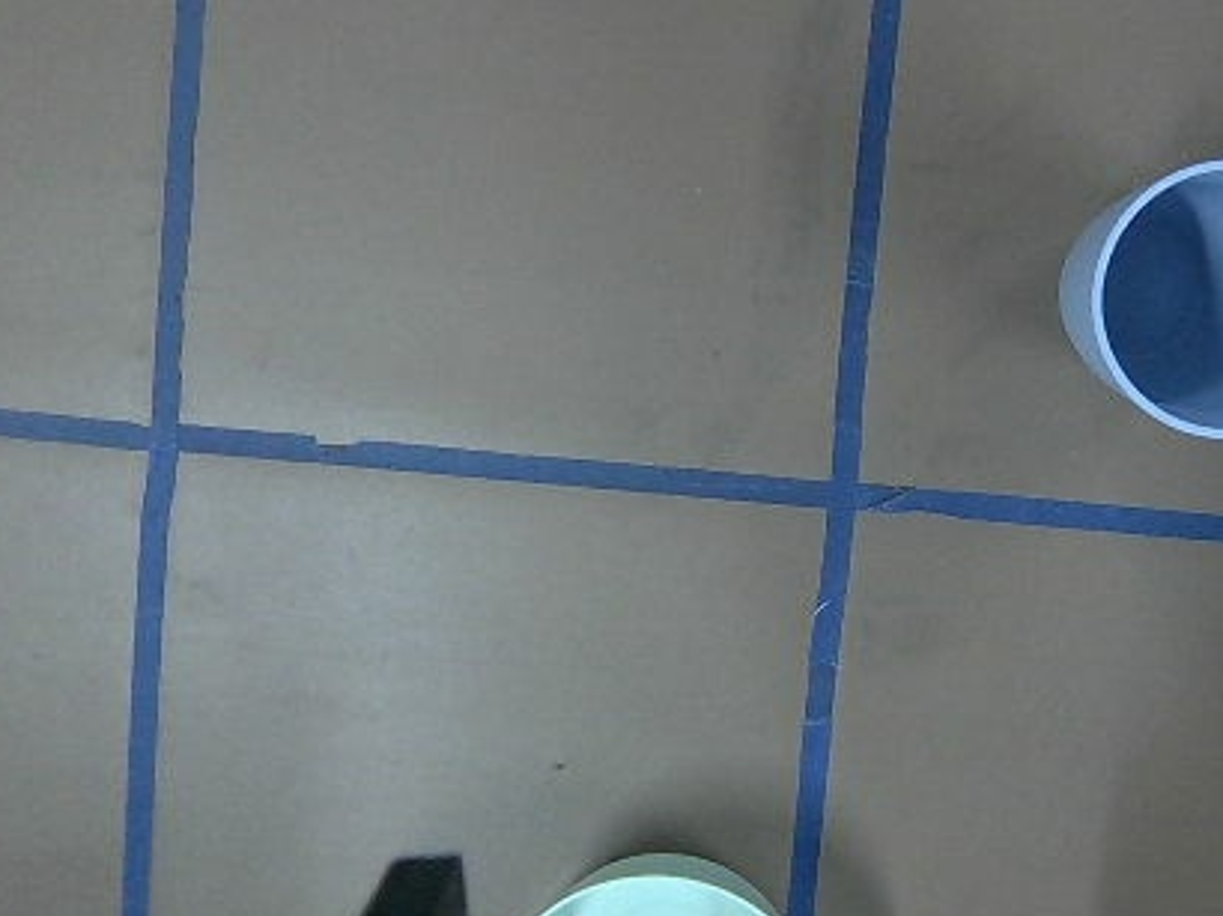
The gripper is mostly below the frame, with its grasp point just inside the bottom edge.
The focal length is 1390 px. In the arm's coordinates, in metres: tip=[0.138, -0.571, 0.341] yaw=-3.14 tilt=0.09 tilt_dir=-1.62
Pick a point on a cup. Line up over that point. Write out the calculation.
Cup: at (1212, 296)
Spot straight below the gripper: (812, 519)
Error right in the picture ≈ 0.140 m
Error up in the picture ≈ 0.077 m
Picture right, in the arm's axes = (cos(yaw), sin(yaw)) = (cos(-3.14), sin(-3.14)) = (-1.000, -0.002)
Picture up, in the arm's axes = (-sin(yaw), cos(yaw)) = (0.002, -1.000)
Move = error right · picture right + error up · picture up = 0.140 · (-1.000, -0.002) + 0.077 · (0.002, -1.000) = (-0.140, -0.077) m
New position = tip + move = (0.138, -0.571) + (-0.140, -0.077) = (-0.002, -0.648) m
Distance to move = √((-0.140)² + (-0.077)²) = 0.160 m
Lined up already (within 0.02 m)? 0.160 ≥ 0.02, so no
